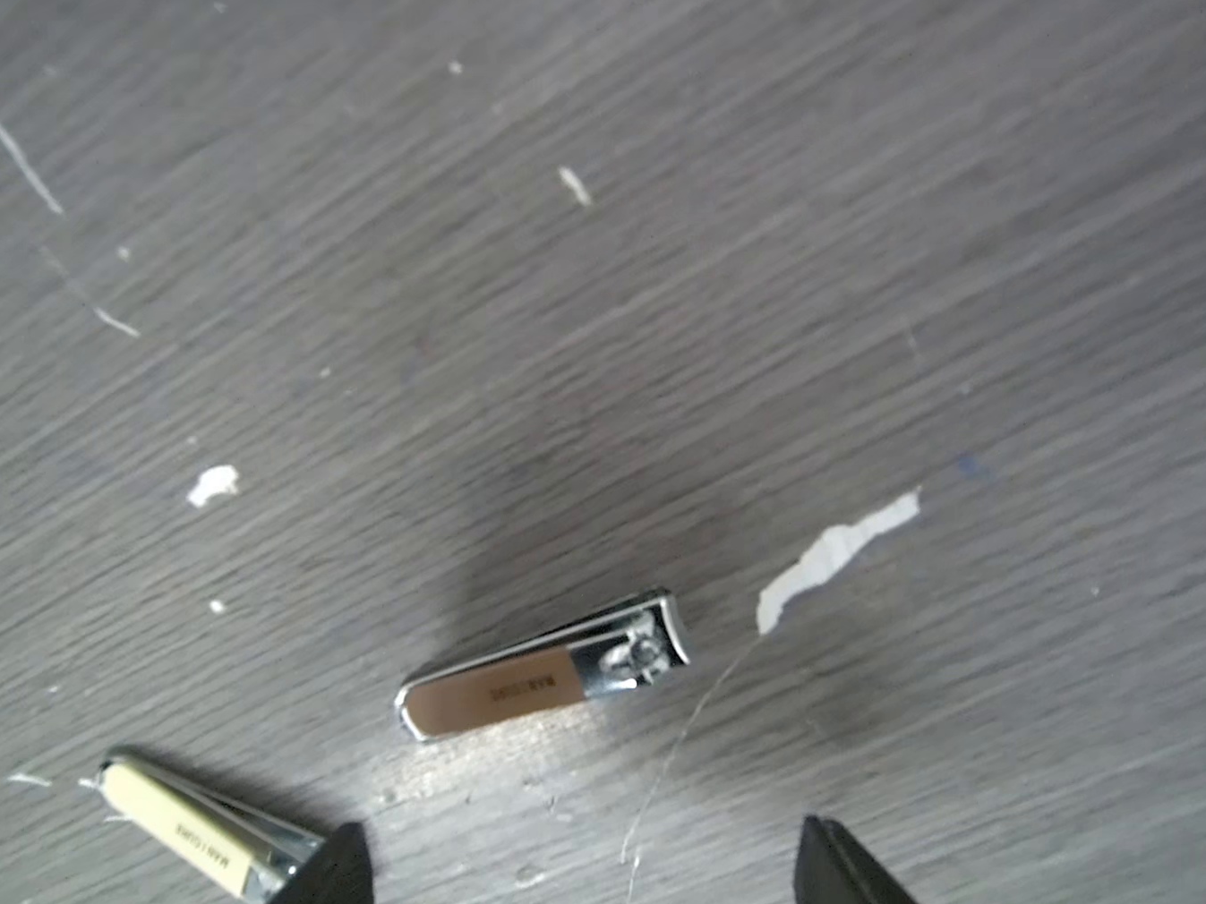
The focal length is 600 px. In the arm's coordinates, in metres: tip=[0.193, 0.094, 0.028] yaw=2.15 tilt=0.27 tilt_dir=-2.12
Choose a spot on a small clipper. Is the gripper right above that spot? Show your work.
Small clipper: at (614, 651)
Spot straight below the gripper: (625, 757)
Gap right in the picture ≈ -0.001 m
Gap up in the picture ≈ 0.024 m
Picture right, in the arm's axes = (cos(yaw), sin(yaw)) = (cos(2.15), sin(2.15)) = (-0.547, 0.837)
Picture up, in the arm's axes = (-sin(yaw), cos(yaw)) = (-0.837, -0.547)
Move = gap right × picture right + gap up × picture up = -0.001 × (-0.547, 0.837) + 0.024 × (-0.837, -0.547) = (-0.020, -0.014) m
Goal = tip + move = (0.193, 0.094) + (-0.020, -0.014) = (0.173, 0.080) m
Distance to move = √((-0.020)² + (-0.014)²) = 0.024 m
Lined up (within 0.02 m)? 0.024 ≥ 0.02, so no
